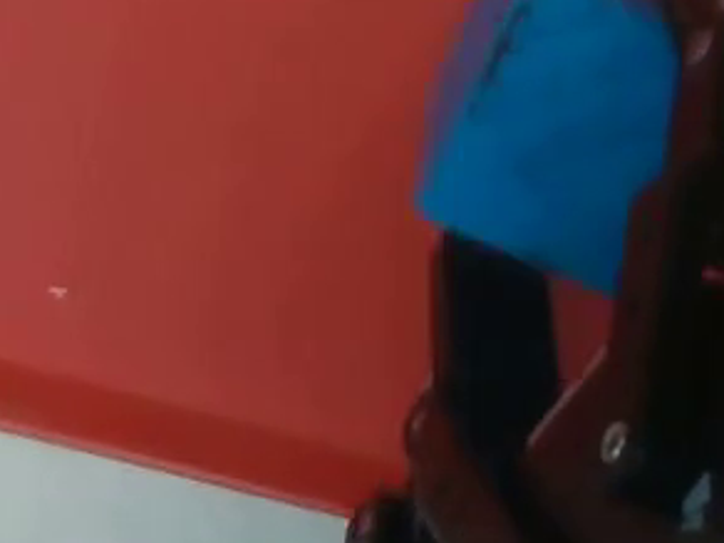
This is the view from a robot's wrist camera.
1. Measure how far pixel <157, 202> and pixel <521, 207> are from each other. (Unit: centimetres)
~10.0 cm
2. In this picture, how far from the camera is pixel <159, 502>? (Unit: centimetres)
~37.0 cm
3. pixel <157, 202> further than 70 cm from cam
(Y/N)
N
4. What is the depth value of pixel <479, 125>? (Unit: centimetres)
~24.4 cm
